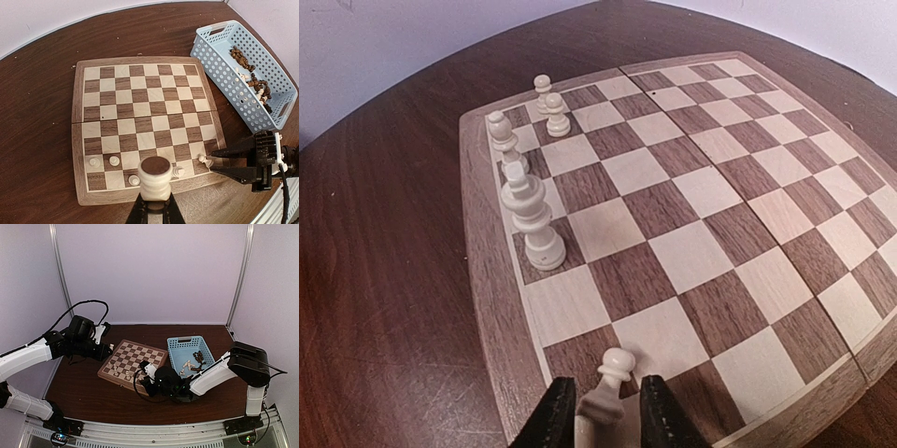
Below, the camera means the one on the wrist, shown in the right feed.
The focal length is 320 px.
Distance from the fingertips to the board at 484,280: 80 mm.
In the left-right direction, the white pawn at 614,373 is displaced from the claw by 3 mm to the right.
